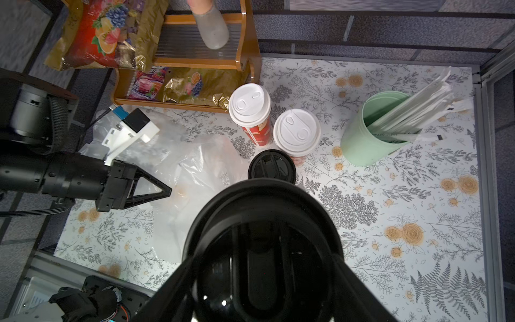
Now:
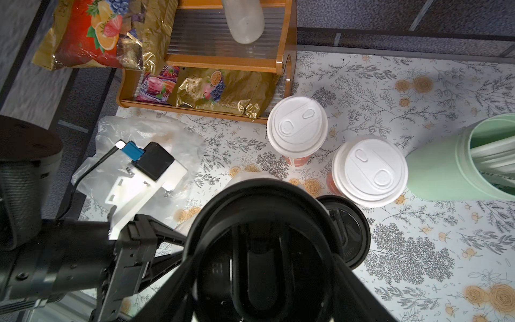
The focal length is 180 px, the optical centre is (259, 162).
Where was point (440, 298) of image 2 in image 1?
[368, 238]
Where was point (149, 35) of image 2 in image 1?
[140, 43]
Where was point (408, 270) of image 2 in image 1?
[345, 219]
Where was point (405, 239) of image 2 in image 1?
[343, 196]
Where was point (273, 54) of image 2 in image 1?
[235, 56]
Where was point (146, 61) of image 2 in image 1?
[138, 62]
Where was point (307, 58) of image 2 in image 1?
[270, 63]
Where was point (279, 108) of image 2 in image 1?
[236, 92]
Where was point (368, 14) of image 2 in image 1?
[311, 29]
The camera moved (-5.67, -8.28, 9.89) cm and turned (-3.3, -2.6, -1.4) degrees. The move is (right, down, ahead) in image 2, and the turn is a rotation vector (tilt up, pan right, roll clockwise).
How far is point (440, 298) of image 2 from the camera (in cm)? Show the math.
Same point in image 1: (368, 238)
Lens distortion: small, but non-square pixels can throw off triangulation
Depth ≈ 33.2 cm
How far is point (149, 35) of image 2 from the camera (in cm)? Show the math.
Same point in image 1: (140, 43)
Lens distortion: small, but non-square pixels can throw off triangulation
Depth ≈ 32.5 cm
